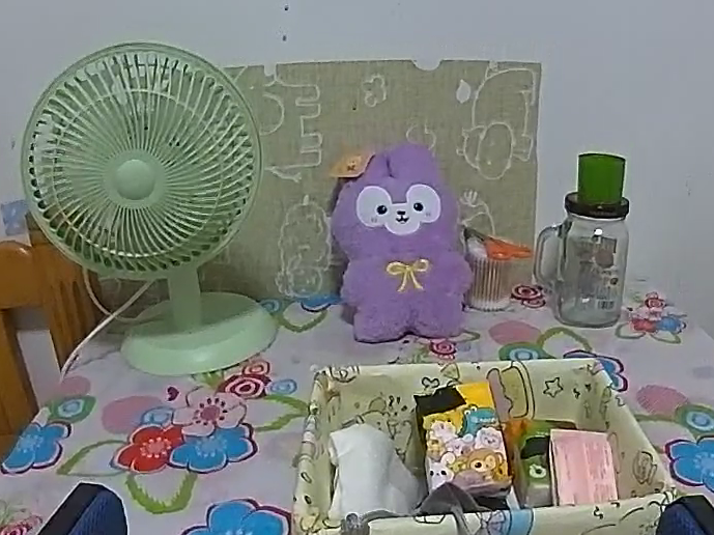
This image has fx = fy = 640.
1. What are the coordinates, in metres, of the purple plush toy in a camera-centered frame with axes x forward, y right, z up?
0.662, 0.016, 0.061
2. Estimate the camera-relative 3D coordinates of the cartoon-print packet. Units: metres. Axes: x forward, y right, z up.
0.383, 0.048, -0.081
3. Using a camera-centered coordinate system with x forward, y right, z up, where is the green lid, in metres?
0.639, 0.228, 0.134
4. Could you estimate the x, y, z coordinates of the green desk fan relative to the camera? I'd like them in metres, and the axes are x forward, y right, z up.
0.499, -0.198, 0.092
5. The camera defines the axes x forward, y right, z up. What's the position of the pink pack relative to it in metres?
0.362, 0.118, -0.095
